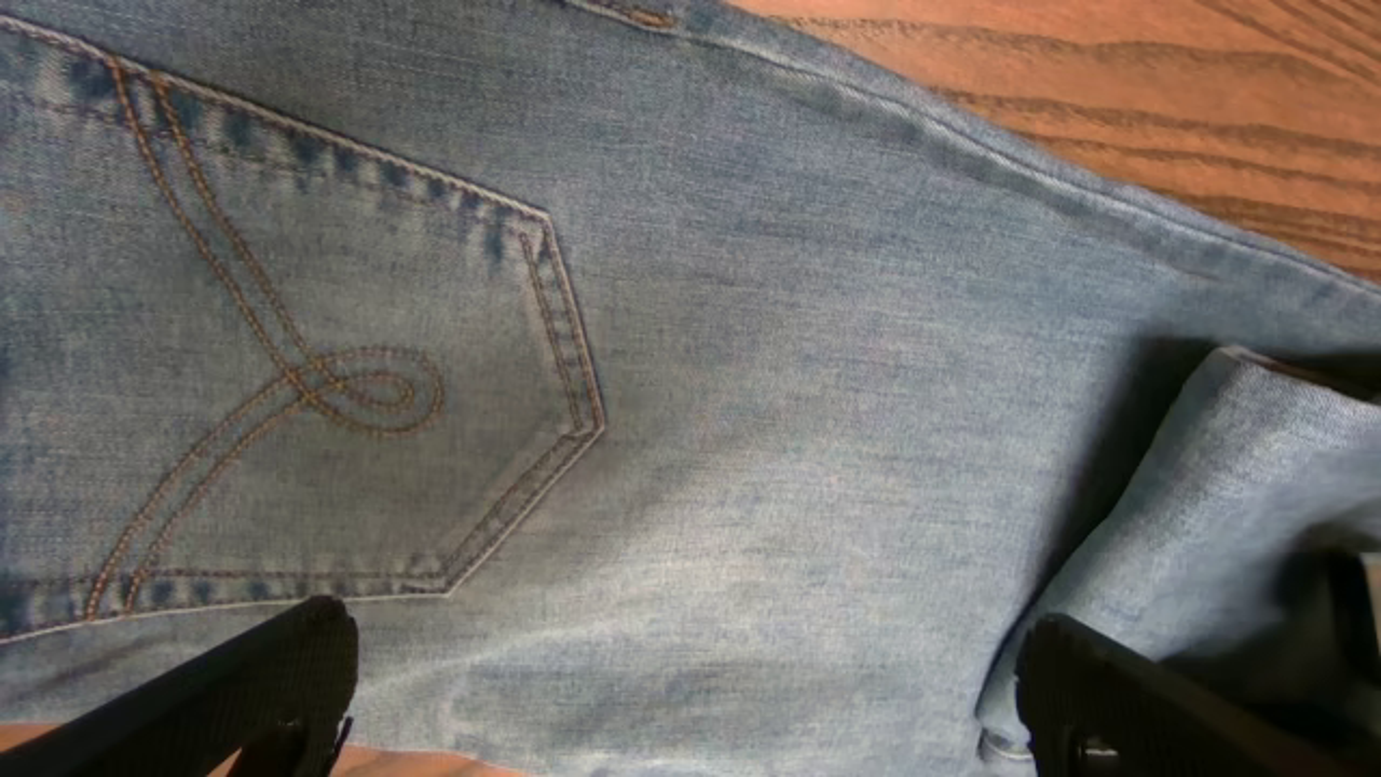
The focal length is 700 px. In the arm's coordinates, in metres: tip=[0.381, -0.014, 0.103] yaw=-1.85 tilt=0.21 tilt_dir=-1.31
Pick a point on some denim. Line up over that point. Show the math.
Denim: pixel (568, 333)
Where the gripper would land: (618, 376)
Gap right in the image ~ -0.013 m
Gap up in the image ~ 0.013 m
Image right, in the arm's axes = (cos(yaw), sin(yaw)) = (cos(-1.85), sin(-1.85)) = (-0.276, -0.961)
Image up, in the arm's axes = (-sin(yaw), cos(yaw)) = (0.961, -0.276)
Move = gap right * image right + gap up * image up = -0.013 * (-0.276, -0.961) + 0.013 * (0.961, -0.276) = (0.016, 0.009) m
Target = tip + move = (0.381, -0.014) + (0.016, 0.009) = (0.397, -0.005) m
Length of the move = sqrt(0.016**2 + 0.009**2) = 0.018 m
Already lined up (within 0.02 m)? 0.018 < 0.02, so yes
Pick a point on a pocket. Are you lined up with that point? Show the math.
Pocket: pixel (298, 391)
Where the gripper would land: (618, 376)
Gap right in the image ~ -0.085 m
Gap up in the image ~ 0.000 m
Image right, in the arm's axes = (cos(yaw), sin(yaw)) = (cos(-1.85), sin(-1.85)) = (-0.276, -0.961)
Image up, in the arm's axes = (-sin(yaw), cos(yaw)) = (0.961, -0.276)
Move = gap right * image right + gap up * image up = -0.085 * (-0.276, -0.961) + 0.000 * (0.961, -0.276) = (0.023, 0.082) m
Target = tip + move = (0.381, -0.014) + (0.023, 0.082) = (0.404, 0.068) m
Length of the move = sqrt(0.023**2 + 0.082**2) = 0.085 m
Lined up (within 0.02 m)? 0.085 >= 0.02, so no
